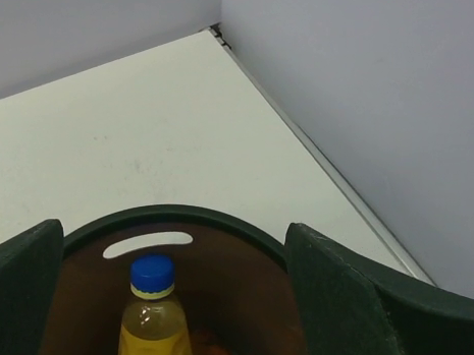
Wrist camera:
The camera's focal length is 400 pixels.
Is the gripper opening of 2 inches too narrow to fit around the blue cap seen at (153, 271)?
No
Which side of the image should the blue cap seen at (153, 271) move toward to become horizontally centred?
Right
